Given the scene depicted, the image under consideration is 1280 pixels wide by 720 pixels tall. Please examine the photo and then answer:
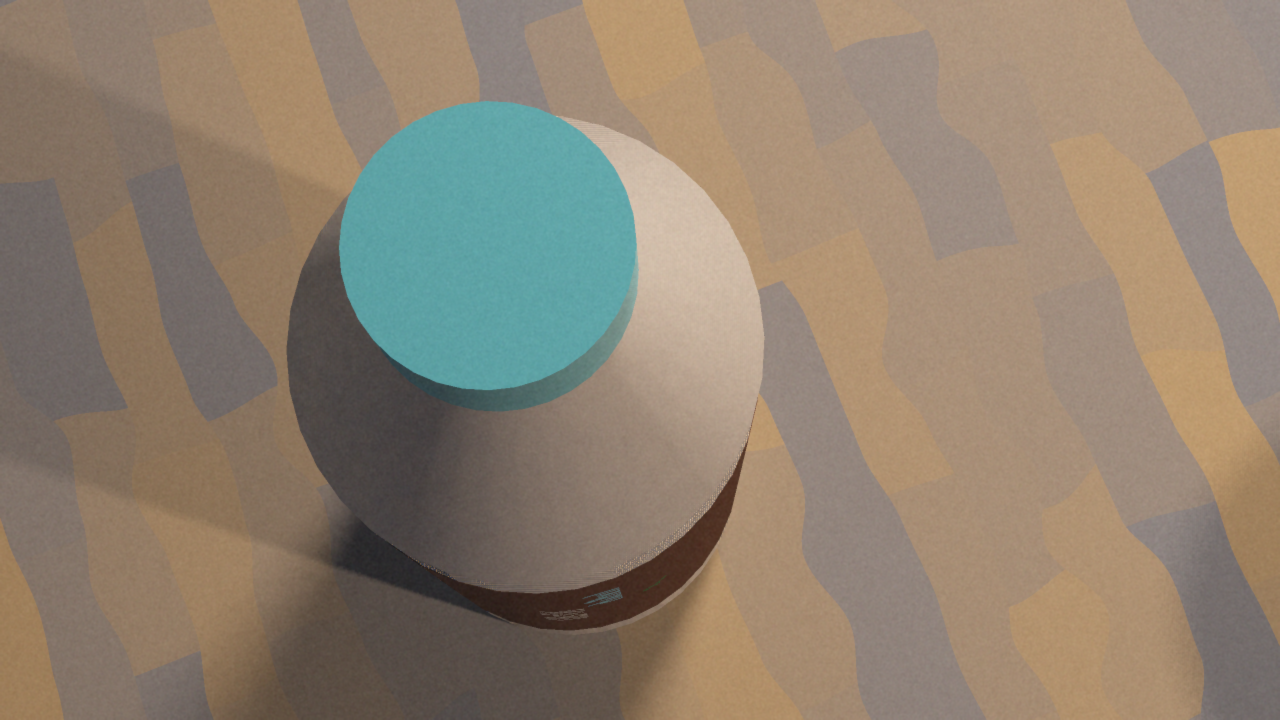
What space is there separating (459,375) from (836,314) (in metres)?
0.179

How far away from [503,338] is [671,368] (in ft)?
0.115

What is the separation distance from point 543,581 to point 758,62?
0.161 metres

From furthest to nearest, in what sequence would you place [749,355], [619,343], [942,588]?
[942,588]
[749,355]
[619,343]

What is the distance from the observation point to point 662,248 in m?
0.229

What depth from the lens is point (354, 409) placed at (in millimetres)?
232

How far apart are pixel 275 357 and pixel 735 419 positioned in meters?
0.148

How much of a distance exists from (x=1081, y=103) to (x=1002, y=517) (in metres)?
0.080

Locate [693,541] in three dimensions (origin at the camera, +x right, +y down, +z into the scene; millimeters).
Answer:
(8, 26, 282)

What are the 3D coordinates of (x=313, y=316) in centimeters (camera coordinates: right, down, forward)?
(-4.0, -0.5, 24.1)

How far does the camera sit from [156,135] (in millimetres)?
377

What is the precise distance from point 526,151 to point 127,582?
0.620 feet

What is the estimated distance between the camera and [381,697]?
1.167 ft

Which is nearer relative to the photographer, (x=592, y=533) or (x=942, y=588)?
(x=592, y=533)

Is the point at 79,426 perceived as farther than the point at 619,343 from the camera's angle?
Yes

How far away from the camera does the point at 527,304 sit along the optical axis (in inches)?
7.81

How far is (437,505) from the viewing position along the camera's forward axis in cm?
23.3

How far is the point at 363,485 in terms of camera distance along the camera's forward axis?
240 millimetres

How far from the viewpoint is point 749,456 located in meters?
0.363

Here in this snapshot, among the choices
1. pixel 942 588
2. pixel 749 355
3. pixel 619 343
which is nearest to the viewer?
pixel 619 343

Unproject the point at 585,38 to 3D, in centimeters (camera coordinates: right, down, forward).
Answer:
(-1.0, -6.1, 37.9)

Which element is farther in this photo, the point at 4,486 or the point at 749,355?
the point at 4,486

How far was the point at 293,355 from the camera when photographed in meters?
0.247
